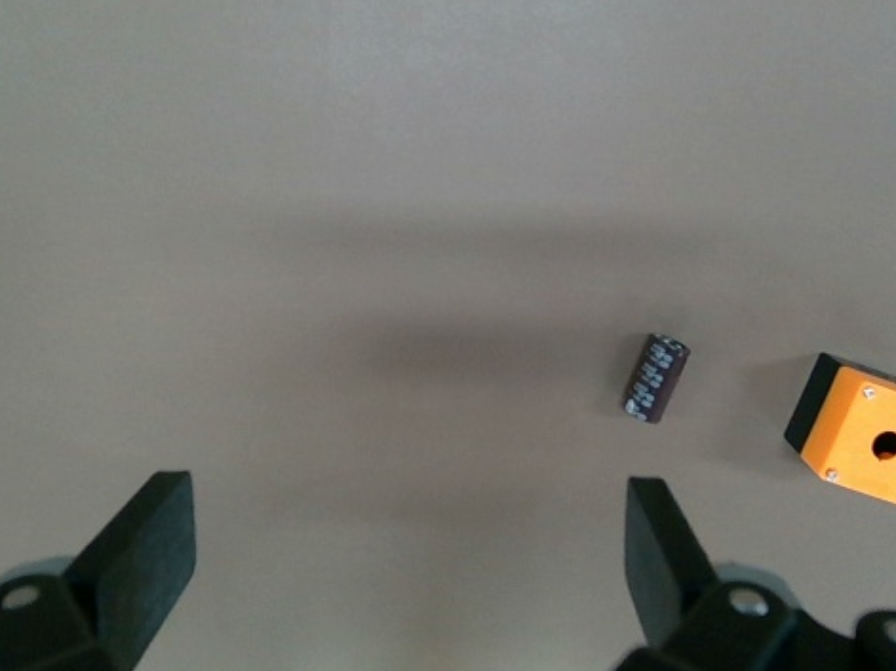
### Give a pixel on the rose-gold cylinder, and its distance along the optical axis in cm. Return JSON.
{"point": null, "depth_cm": null}

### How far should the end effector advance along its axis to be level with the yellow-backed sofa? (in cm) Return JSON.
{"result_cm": null}

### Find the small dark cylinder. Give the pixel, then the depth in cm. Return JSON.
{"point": [655, 377], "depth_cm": 54}

